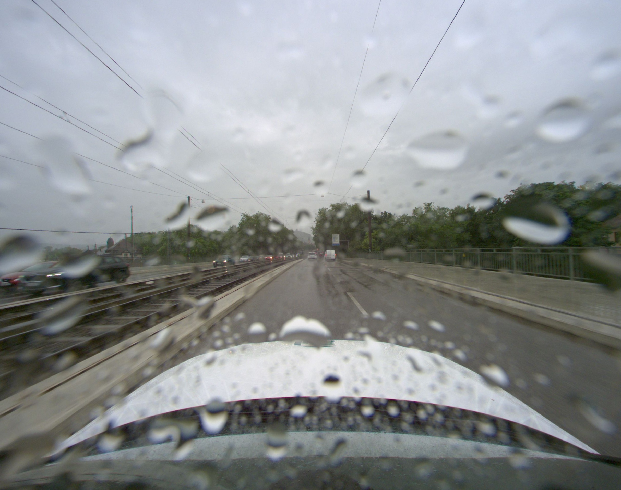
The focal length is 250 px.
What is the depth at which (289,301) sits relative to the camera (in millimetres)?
7215

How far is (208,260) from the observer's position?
159ft

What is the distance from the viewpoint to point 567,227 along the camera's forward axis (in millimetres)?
29172

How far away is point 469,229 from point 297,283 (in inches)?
2201

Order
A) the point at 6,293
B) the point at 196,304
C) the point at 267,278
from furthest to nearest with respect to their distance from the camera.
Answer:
1. the point at 6,293
2. the point at 267,278
3. the point at 196,304

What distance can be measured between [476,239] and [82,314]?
64300 mm

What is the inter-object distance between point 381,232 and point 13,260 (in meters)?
54.5

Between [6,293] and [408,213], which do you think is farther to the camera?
[408,213]

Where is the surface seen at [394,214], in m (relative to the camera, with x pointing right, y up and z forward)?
(19.99, 7.26, 58.90)

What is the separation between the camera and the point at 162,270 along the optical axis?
26.3 meters

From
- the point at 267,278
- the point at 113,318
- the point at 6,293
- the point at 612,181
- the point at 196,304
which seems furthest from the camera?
the point at 612,181

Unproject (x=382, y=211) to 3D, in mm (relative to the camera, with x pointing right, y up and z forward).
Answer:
(19317, 8831, 66436)

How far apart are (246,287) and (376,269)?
36.9ft

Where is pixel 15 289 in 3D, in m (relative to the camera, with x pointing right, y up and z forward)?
(-14.80, -2.20, 12.50)

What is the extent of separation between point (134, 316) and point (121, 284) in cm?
739

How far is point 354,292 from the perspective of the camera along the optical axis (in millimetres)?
8421

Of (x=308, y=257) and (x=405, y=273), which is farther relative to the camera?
(x=308, y=257)

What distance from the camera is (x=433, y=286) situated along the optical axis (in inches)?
362

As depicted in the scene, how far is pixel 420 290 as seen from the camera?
8829mm

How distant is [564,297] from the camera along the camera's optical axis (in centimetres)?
615

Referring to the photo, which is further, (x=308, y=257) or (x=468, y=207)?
(x=468, y=207)

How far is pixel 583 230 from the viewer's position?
101 feet

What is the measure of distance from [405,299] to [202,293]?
678 cm
